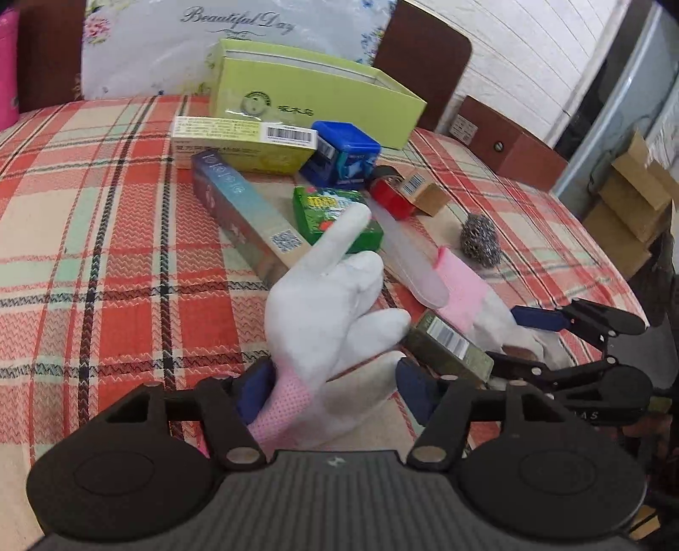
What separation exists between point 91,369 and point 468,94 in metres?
0.794

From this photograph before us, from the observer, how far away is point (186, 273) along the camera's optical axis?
185mm

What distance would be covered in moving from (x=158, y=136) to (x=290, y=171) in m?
0.156

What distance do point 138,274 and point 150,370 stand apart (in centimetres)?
6.8

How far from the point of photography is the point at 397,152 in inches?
17.10

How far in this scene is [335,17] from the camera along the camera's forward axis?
14.22 inches

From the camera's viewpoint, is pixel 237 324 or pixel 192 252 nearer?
pixel 237 324

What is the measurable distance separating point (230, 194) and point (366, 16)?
1.429 ft

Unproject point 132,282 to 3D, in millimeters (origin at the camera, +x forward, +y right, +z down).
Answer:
(167, -125, -3)

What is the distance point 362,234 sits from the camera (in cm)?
23.3

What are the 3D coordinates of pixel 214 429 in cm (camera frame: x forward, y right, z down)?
(6.8, -2.9, 3.5)

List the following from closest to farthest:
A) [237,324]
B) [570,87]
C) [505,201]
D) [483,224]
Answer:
[237,324] < [483,224] < [505,201] < [570,87]

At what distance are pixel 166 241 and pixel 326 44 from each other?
1.391 feet

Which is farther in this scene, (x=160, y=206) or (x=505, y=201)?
(x=505, y=201)

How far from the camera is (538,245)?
422mm

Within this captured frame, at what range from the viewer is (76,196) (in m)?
0.188

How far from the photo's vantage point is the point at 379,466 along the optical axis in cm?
5.7

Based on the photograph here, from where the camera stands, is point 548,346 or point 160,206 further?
point 548,346

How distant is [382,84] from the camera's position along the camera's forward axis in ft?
1.473

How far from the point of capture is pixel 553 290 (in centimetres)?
34.4

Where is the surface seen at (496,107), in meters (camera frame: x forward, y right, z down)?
(0.628, 0.410, -0.457)

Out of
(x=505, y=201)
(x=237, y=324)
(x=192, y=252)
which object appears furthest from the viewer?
(x=505, y=201)

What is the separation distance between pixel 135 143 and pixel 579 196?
1650 millimetres
